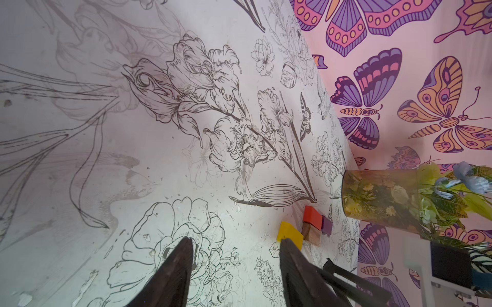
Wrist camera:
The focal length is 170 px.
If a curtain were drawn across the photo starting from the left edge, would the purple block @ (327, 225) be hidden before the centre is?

no

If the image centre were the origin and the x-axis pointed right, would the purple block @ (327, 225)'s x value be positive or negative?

positive

